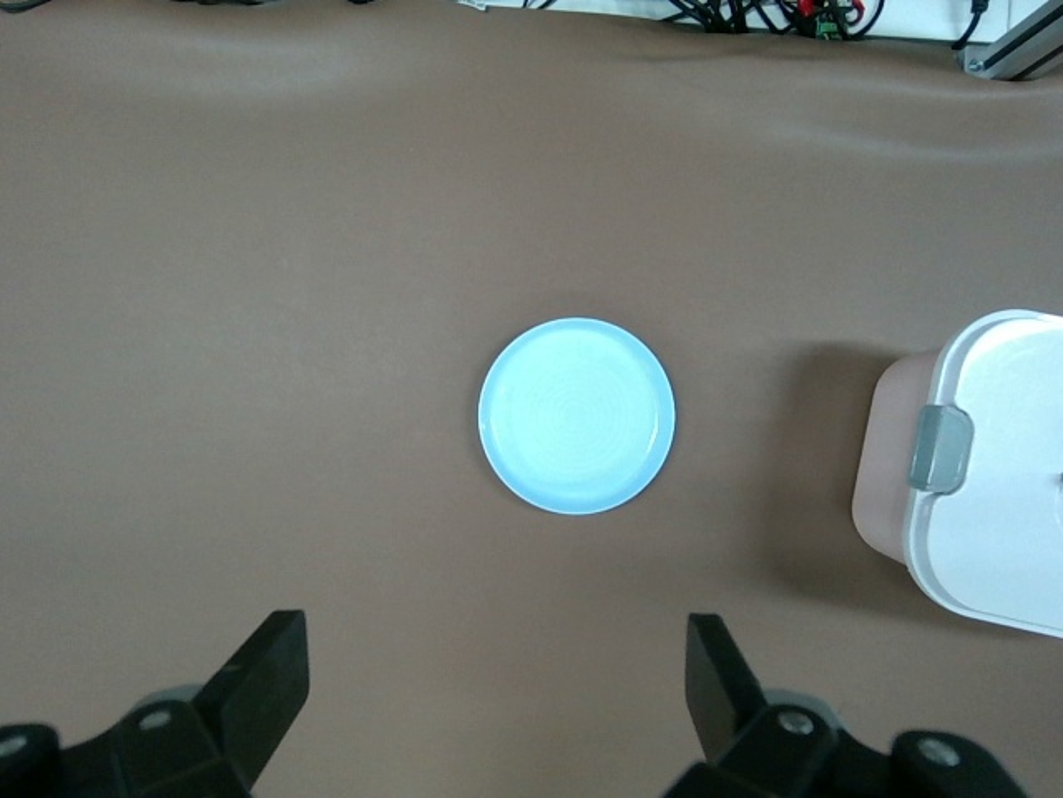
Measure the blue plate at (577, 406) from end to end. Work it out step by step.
Real span: about 18.7 cm
Endpoints: (507, 486), (646, 347)
Span in pixels = sqrt((646 - 507)^2 + (486 - 347)^2) = 197 px
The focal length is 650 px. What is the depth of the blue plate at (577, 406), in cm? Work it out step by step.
Depth = focal length * real span / span in pixels = 650 * 18.7 / 197 = 61.7 cm
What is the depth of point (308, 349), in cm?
62.2
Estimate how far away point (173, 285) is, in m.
0.62
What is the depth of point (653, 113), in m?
0.63
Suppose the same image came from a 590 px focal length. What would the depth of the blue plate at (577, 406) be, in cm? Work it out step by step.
Depth = focal length * real span / span in pixels = 590 * 18.7 / 197 = 56.0 cm
